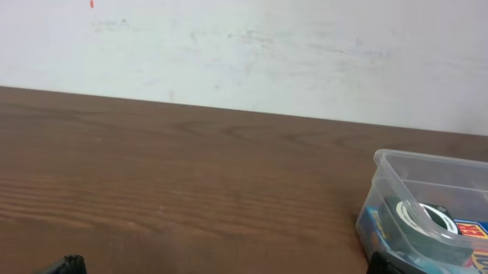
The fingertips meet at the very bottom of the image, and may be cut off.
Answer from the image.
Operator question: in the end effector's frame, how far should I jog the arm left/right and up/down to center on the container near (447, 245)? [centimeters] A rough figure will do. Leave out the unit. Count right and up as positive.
(19, -9)
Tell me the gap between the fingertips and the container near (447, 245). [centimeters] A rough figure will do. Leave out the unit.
24
